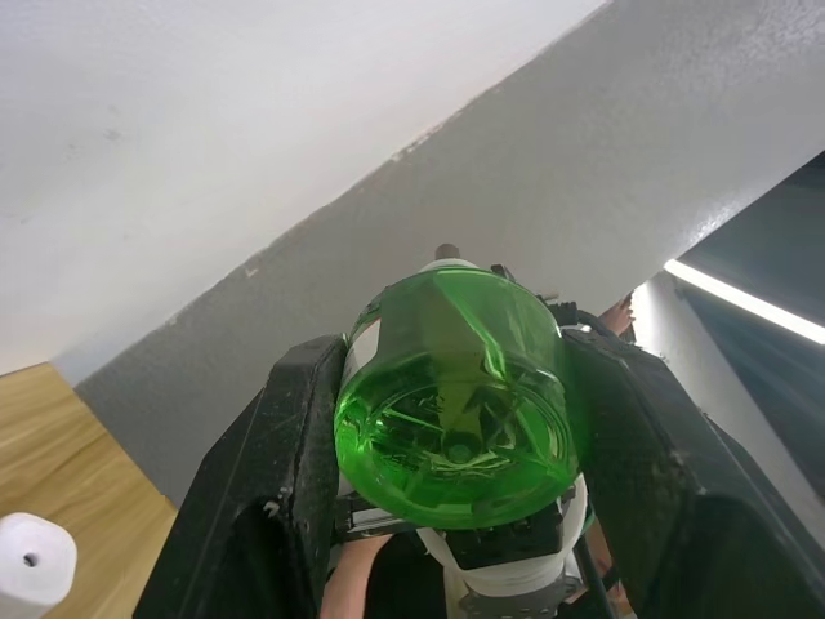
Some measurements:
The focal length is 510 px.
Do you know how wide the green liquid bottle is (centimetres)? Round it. The green liquid bottle is roughly 4 cm across.
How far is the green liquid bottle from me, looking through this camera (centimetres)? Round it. The range from the camera to the green liquid bottle is 8 cm.
